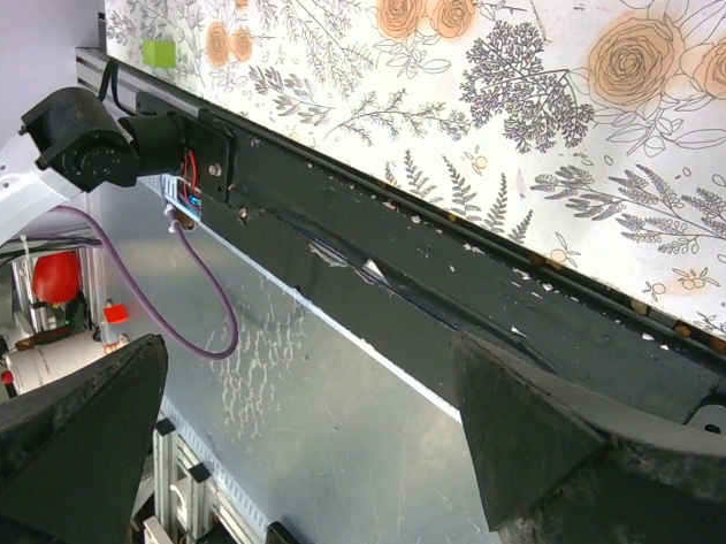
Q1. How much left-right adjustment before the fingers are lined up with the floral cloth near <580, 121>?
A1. right 14.4 cm

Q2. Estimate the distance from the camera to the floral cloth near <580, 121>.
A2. approx. 26.1 cm

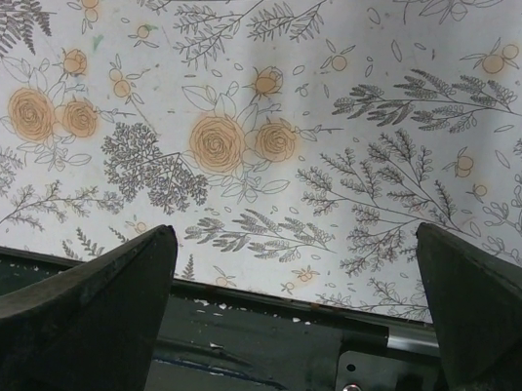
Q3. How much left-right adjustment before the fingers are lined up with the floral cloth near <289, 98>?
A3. left 0.5 cm

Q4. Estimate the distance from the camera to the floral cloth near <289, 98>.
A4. approx. 27.1 cm

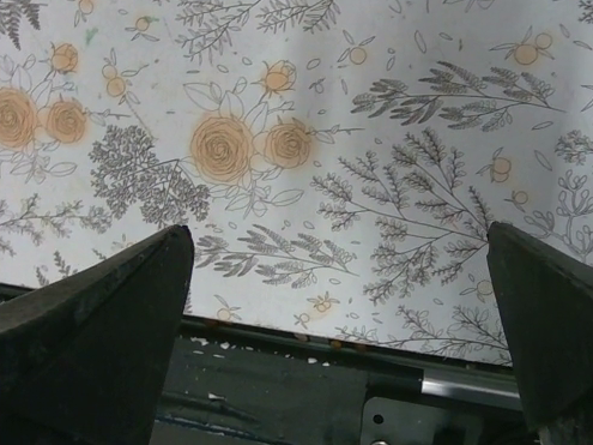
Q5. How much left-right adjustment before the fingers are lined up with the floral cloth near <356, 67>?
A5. right 0.9 cm

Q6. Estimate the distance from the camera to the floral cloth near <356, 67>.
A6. approx. 28.9 cm

